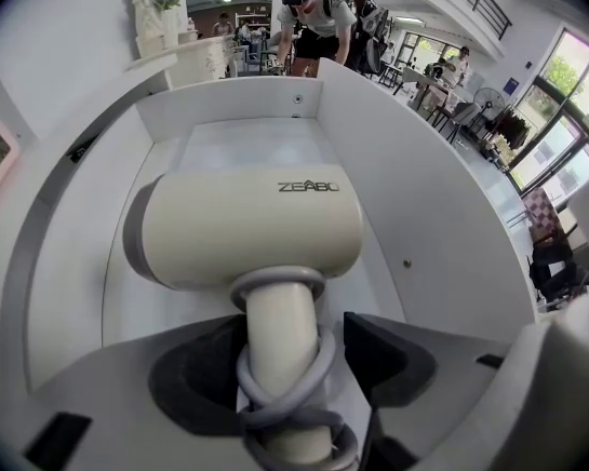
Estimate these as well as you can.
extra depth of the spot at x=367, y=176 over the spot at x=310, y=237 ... 8.0cm
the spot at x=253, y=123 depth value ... 21.4cm
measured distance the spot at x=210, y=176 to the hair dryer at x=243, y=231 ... 2.7cm
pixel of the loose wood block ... loose wood block not found
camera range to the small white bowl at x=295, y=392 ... not in view
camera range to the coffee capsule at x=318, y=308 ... not visible
